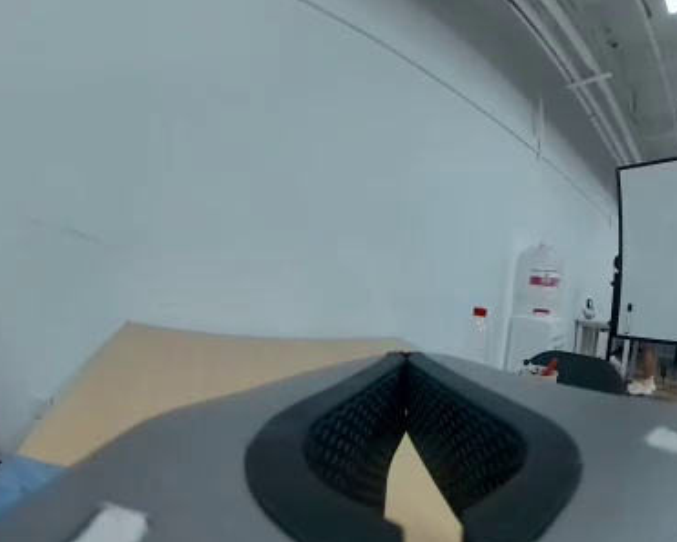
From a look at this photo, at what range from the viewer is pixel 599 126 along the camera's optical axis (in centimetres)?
161.6

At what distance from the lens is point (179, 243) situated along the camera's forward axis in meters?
0.816

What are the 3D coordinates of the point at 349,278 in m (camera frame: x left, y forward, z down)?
(-0.041, 1.065, 0.029)

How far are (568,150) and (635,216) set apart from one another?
5.389ft

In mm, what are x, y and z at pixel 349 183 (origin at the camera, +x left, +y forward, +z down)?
(-35, 1024, -335)

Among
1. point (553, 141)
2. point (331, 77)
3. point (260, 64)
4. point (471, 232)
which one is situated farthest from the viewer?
point (553, 141)

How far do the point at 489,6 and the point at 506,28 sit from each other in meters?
0.252

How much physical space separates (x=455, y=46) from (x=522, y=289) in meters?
1.590

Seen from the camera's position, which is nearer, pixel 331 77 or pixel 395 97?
pixel 331 77

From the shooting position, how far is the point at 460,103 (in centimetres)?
124.0

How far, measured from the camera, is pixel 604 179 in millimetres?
2453

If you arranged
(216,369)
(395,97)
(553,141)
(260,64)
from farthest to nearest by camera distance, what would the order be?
(553,141) > (395,97) > (260,64) > (216,369)

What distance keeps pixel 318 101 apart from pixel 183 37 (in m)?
0.540

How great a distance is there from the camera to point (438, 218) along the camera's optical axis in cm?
123.0

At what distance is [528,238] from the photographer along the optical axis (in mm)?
1601

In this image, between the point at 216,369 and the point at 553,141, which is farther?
the point at 553,141

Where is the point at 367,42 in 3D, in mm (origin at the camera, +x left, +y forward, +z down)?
(-86, 977, -1015)

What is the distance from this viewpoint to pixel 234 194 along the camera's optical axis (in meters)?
0.864

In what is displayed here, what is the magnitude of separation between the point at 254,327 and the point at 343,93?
93.4 cm

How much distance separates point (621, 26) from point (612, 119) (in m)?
1.008

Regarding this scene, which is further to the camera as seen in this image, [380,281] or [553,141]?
[553,141]

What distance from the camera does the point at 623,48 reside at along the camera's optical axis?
127.7 centimetres

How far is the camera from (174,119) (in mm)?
754
